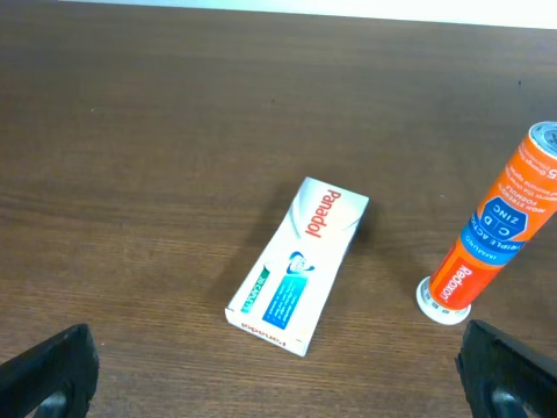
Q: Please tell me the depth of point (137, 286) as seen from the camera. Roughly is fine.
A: 10 inches.
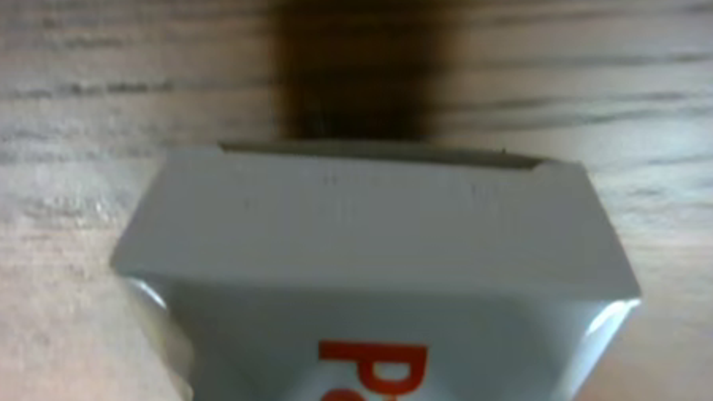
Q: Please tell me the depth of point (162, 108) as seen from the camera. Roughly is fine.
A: 3 inches.
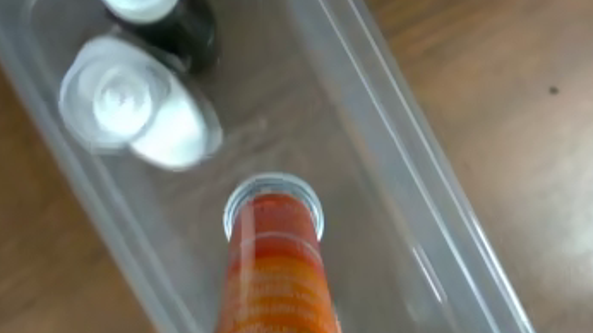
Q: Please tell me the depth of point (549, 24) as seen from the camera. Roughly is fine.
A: 13 inches.
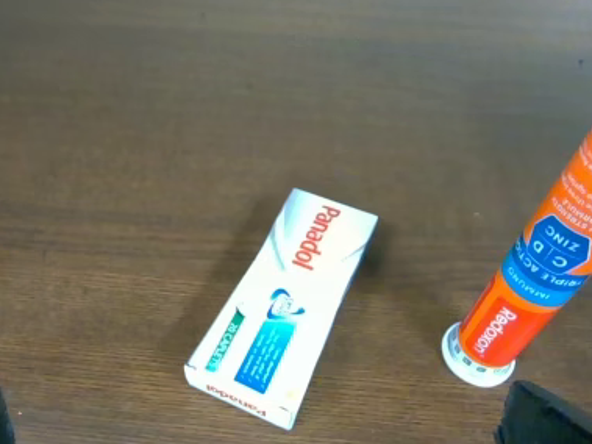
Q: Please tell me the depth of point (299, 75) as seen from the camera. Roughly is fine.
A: 17 inches.
